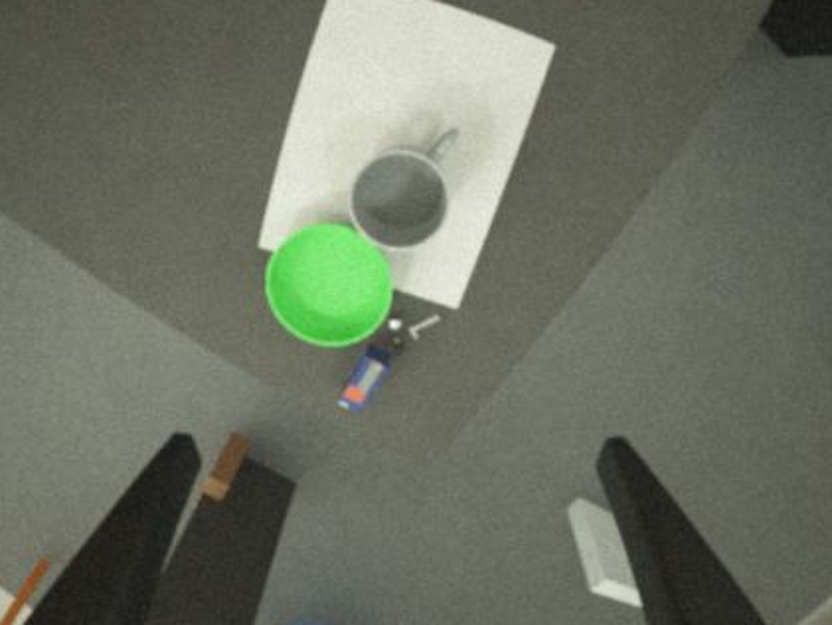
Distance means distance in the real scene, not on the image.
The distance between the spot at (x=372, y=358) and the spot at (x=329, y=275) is 9.8 centimeters.
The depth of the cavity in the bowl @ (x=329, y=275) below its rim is 3.1 centimeters.
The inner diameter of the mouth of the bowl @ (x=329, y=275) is 12.1 centimeters.
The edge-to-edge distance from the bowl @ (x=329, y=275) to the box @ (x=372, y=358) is 2.0 centimeters.
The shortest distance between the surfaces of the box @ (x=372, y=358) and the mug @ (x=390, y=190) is 12.8 centimeters.
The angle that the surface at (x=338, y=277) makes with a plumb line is 90 degrees.
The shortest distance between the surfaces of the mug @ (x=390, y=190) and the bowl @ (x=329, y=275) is 1.0 centimeters.
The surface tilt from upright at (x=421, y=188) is 90 degrees.
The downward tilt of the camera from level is 67 degrees.
